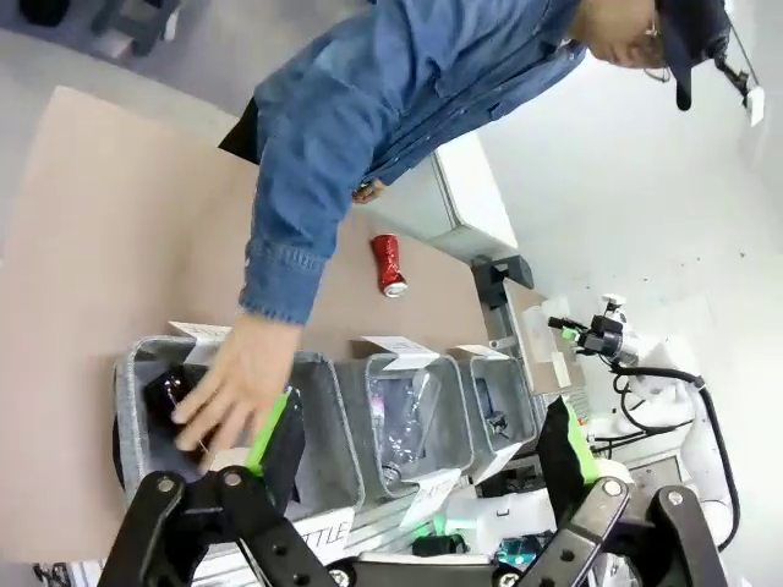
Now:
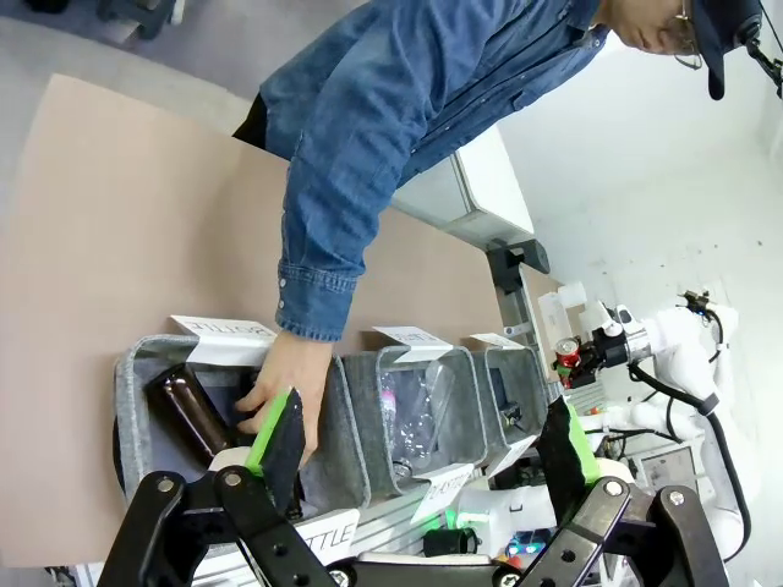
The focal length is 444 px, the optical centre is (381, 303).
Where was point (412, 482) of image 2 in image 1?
[402, 485]
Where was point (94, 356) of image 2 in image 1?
[95, 357]
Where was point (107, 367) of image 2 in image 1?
[105, 369]
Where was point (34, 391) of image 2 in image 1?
[36, 390]
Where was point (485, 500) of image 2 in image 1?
[472, 507]
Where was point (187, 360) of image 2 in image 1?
[185, 362]
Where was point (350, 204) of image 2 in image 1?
moved
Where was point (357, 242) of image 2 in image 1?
moved
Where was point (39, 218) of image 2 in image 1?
[43, 223]
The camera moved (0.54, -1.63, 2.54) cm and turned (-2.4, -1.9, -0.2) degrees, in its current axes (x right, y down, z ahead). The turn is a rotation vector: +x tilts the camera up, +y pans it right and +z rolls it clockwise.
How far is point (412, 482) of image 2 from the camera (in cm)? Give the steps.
Same point in image 1: (402, 485)
Lens distortion: too large to triangulate
Depth by eye ≈ 72.5 cm
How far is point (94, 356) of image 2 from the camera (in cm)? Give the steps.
Same point in image 1: (95, 357)
Lens distortion: too large to triangulate
Depth by eye ≈ 42.5 cm
